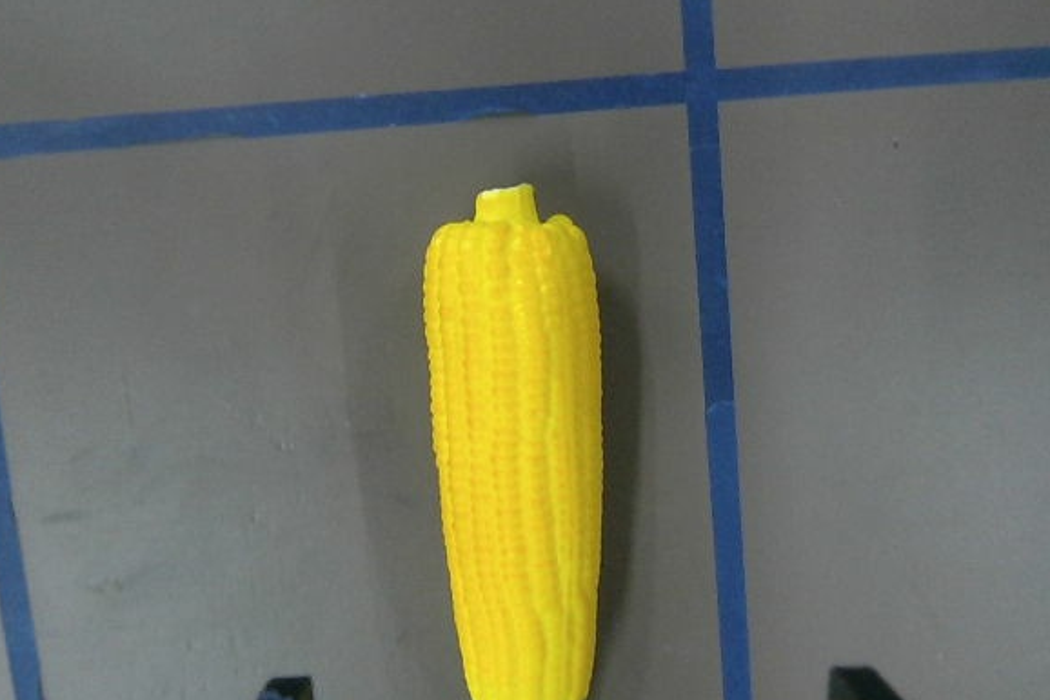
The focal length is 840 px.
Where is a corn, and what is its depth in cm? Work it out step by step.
Position in the image: (509, 284)
Edges: (440, 501), (599, 488)
Size in pixels = √((599 − 440)² + (501 − 488)²) = 160 px
Real size ≈ 4.6 cm
Distance from the camera = focal length × real size ÷ size in pixels = 840 × 4.6 ÷ 160 = 24.1 cm
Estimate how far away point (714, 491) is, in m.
0.281
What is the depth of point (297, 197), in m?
0.262
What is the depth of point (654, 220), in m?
0.268
